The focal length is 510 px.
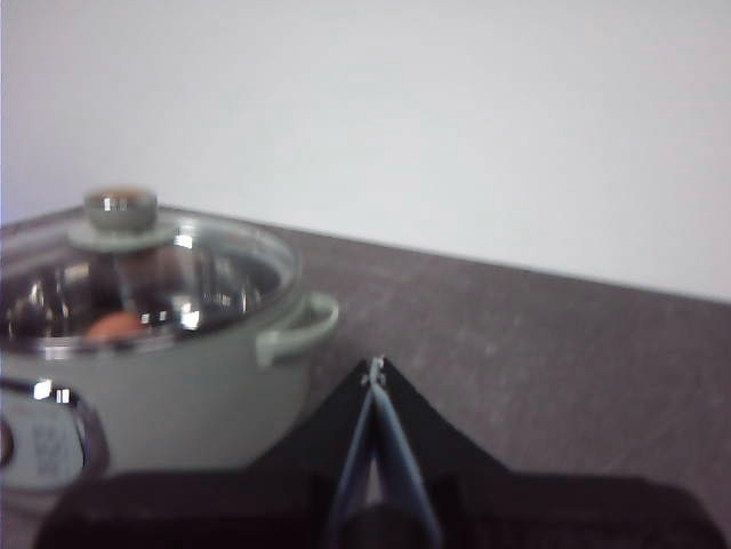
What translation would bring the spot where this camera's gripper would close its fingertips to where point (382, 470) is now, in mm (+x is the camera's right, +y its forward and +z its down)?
(2, -19, 18)

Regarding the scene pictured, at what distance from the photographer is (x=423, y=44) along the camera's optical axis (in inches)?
28.69

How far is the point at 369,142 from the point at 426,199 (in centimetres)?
12.7

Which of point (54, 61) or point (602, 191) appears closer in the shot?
point (602, 191)

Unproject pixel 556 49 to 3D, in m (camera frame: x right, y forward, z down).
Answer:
(0.235, 0.669, -0.288)

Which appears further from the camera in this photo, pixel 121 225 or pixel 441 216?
pixel 441 216

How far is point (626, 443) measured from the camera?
0.424m

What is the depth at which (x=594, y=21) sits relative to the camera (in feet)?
2.105

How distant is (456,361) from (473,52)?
17.11 inches

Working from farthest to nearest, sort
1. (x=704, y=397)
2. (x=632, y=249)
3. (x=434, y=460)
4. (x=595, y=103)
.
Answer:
(x=632, y=249), (x=595, y=103), (x=704, y=397), (x=434, y=460)

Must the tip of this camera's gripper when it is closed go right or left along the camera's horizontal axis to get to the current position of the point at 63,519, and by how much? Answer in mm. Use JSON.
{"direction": "left", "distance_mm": 32}

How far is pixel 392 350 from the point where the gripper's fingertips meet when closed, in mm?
417

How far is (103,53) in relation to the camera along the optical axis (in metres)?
0.934

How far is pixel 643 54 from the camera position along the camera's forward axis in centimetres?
63.5

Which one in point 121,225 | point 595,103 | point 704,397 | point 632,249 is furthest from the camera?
point 632,249

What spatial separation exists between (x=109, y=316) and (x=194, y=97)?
0.594 metres

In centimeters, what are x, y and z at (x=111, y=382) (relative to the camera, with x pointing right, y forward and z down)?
(-14.1, 27.7, 5.9)

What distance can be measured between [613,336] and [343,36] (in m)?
0.560

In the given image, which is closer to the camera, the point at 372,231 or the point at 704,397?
the point at 704,397

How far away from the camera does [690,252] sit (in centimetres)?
69.5

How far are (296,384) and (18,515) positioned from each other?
0.194 meters

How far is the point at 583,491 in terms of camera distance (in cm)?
5.6

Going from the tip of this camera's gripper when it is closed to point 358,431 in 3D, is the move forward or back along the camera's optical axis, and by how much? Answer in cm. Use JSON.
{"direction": "back", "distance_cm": 3.9}

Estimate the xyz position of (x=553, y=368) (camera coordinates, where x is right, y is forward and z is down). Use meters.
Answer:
(0.182, 0.526, 0.098)

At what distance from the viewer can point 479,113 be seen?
73.3 cm

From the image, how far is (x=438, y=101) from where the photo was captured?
2.456 feet

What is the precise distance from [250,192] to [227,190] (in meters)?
0.051
